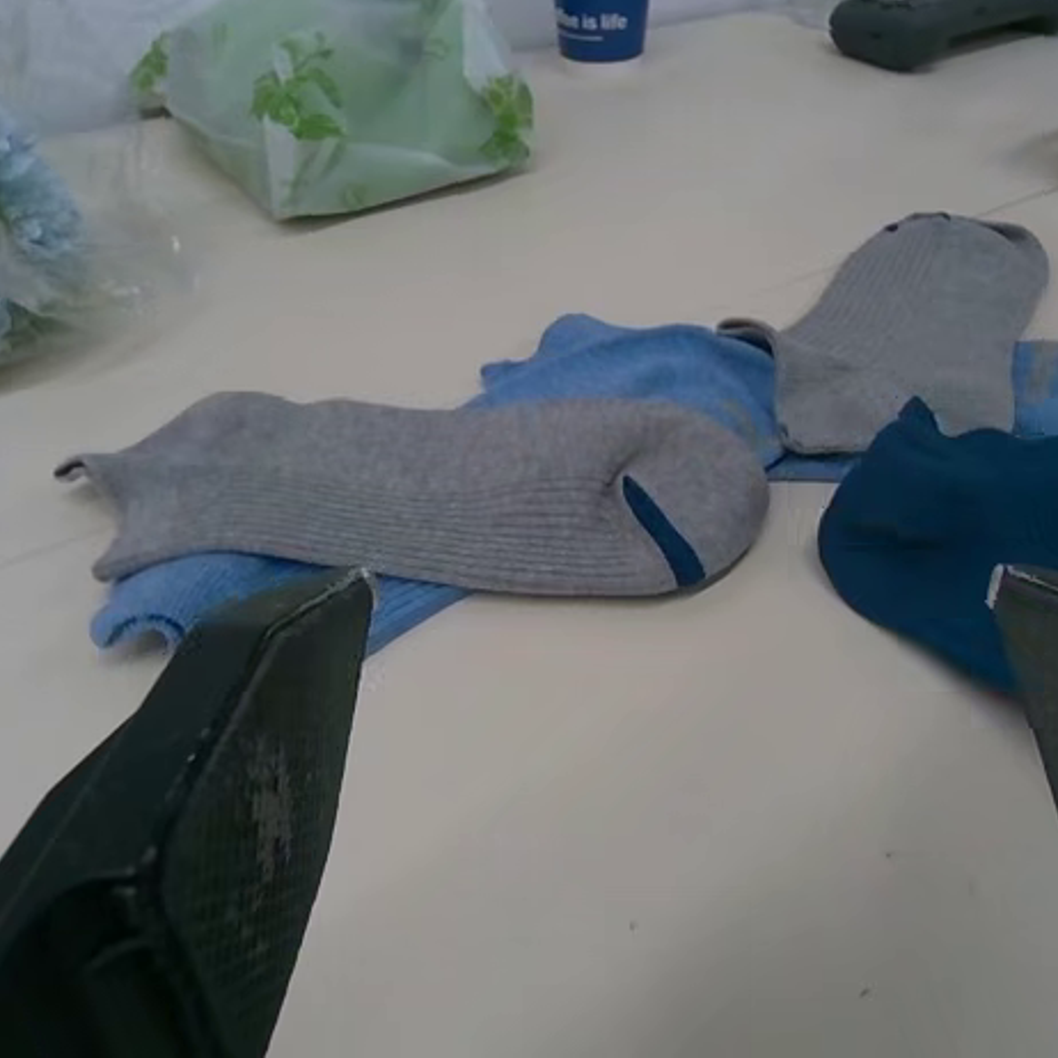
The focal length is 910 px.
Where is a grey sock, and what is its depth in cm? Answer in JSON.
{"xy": [555, 498], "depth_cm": 25.5}
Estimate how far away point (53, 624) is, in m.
0.238
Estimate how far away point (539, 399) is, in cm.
29.5
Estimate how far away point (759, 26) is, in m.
0.735
